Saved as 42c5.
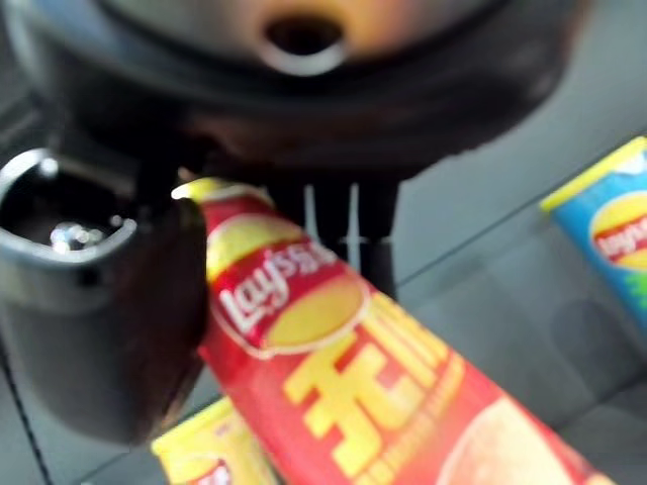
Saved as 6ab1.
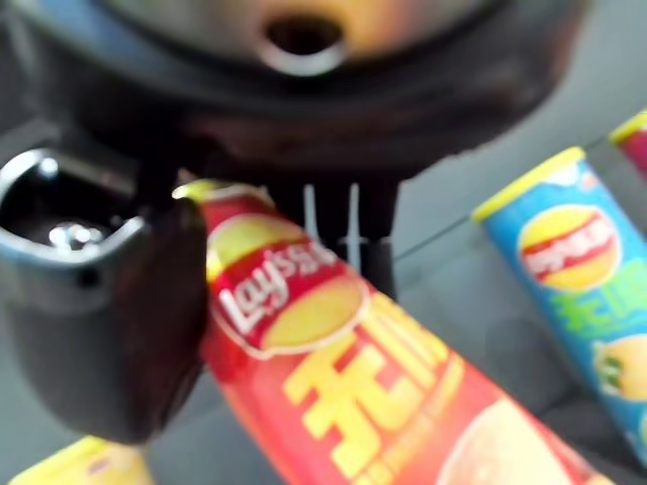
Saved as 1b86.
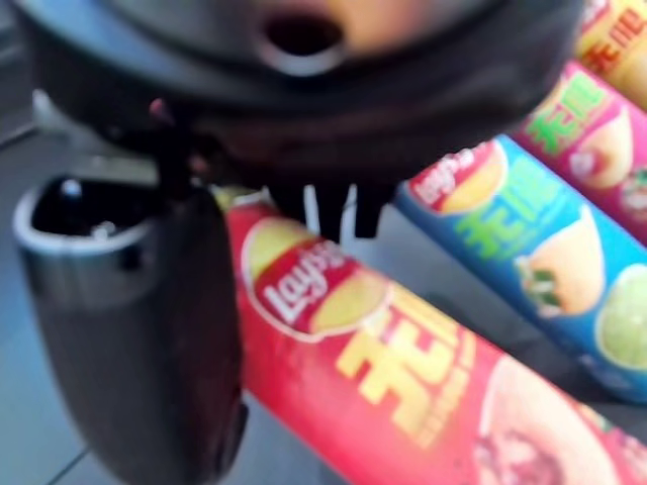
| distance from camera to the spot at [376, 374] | 9.6 cm. |
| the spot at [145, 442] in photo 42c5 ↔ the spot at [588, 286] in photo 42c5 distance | 40.4 cm. |
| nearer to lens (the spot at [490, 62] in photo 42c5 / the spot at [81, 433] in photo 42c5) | The spot at [490, 62] in photo 42c5. |
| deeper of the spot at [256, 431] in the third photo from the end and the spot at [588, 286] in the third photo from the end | The spot at [588, 286] in the third photo from the end. |
